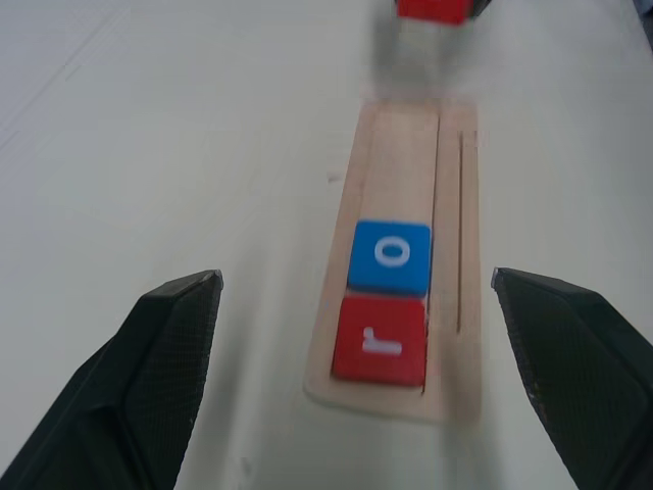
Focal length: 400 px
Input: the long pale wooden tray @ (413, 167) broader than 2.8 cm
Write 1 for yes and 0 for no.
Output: 1
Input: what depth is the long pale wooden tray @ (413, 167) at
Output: ~0.190 m
